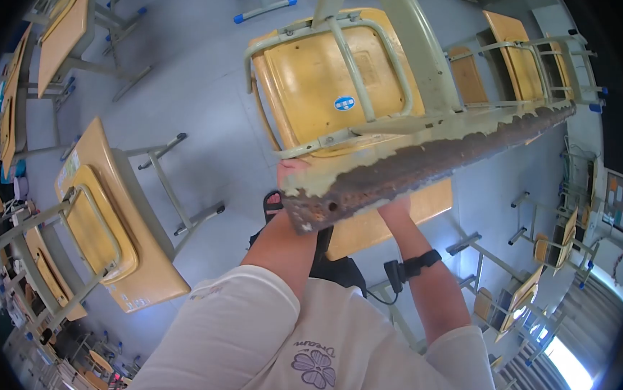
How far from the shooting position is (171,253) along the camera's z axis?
622 mm

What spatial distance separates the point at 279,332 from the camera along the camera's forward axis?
0.172 metres

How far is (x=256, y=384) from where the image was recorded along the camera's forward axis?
12.3 centimetres

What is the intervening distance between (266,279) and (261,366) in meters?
0.090

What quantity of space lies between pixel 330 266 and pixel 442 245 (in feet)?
5.114

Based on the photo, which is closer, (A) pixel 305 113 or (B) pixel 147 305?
(A) pixel 305 113

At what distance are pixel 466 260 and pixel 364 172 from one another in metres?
2.517

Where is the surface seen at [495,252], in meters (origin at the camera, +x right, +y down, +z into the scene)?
(2.108, 0.630, 1.813)

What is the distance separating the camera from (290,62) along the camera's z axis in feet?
1.373

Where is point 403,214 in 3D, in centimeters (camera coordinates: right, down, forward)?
(19.1, 4.0, 42.9)

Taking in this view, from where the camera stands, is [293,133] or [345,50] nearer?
[345,50]

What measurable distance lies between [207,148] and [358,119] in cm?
98.1

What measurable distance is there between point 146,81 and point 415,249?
157.4cm

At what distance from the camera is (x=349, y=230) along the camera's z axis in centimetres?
54.3

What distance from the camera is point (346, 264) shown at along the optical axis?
69.5cm

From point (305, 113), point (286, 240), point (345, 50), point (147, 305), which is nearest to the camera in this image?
point (286, 240)

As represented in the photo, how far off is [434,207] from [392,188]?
57.1cm

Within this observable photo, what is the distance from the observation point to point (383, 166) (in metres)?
0.080

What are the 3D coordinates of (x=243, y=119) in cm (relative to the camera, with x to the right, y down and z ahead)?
(-37.9, -42.6, 115.1)

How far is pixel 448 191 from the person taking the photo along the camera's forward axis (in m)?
0.550

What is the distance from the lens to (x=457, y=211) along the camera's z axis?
1598 millimetres

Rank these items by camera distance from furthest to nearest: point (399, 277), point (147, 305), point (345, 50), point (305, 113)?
point (147, 305) → point (305, 113) → point (399, 277) → point (345, 50)
